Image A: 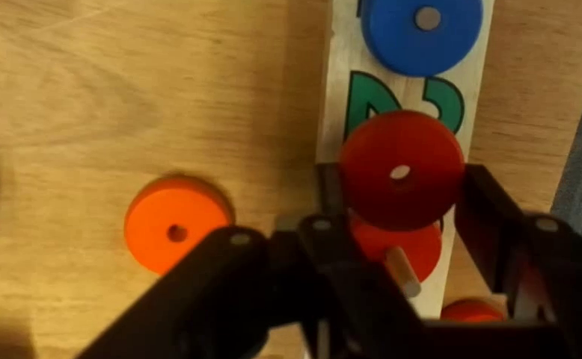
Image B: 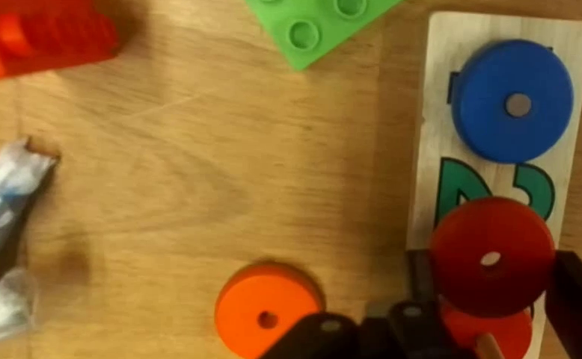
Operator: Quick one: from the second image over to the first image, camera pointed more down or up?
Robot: Down.
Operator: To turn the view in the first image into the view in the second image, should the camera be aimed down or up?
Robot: Up.
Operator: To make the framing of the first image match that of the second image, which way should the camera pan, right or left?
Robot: Left.
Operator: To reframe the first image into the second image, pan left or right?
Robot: Left.
